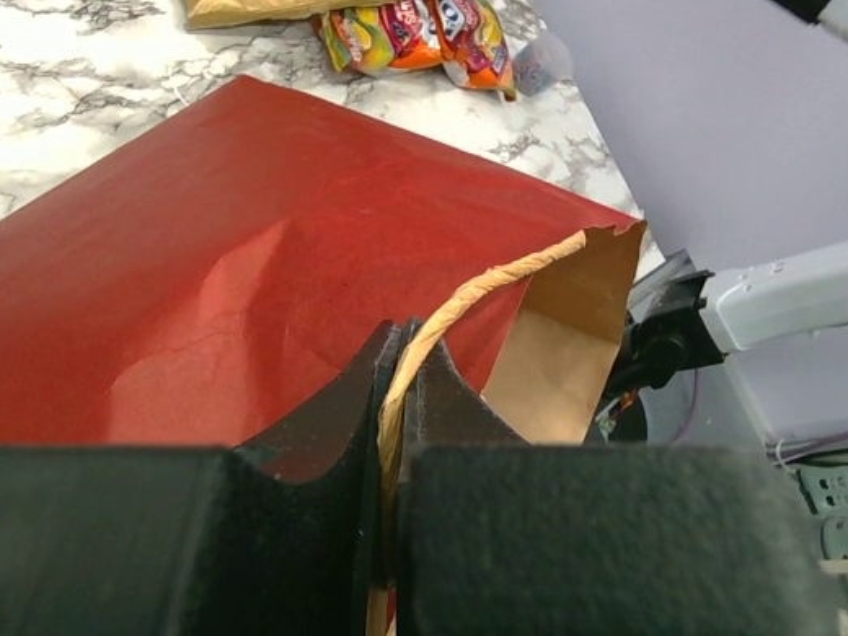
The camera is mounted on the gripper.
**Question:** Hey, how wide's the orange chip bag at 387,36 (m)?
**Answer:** It measures about 0.060 metres.

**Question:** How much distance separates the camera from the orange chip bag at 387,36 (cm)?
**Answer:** Approximately 58.5 centimetres.

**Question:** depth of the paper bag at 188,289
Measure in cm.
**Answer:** It's about 20.3 centimetres away.

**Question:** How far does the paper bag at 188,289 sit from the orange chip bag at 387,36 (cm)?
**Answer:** Roughly 43.7 centimetres in a straight line.

